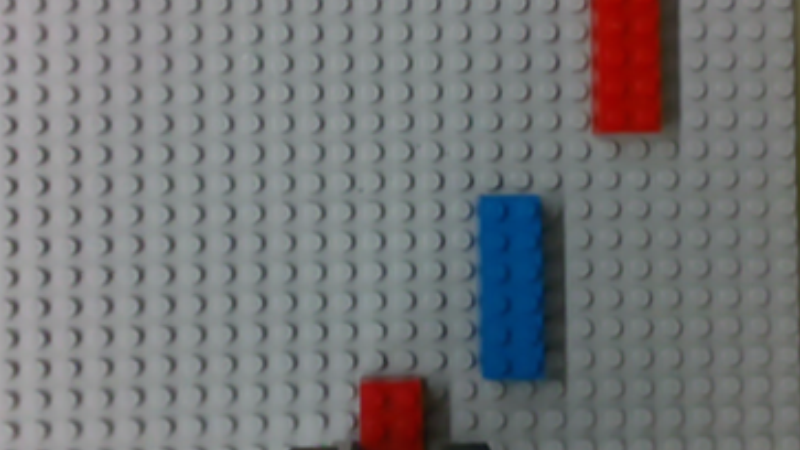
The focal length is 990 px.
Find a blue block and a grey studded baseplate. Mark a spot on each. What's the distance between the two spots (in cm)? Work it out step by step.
Blue block: at (512, 212), depth: about 25.6 cm
Grey studded baseplate: at (144, 49), depth: about 26.1 cm
Gap across the image: about 10.5 cm
Depth gap = 26.1 - 25.6 = 0.5 cm
Total distance = sqrt(gap across the image^2 + depth gap^2) = sqrt(10.5^2 + 0.5^2) = 10.5 cm
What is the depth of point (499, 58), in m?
0.27
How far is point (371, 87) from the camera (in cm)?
26.2
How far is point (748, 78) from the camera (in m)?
0.27
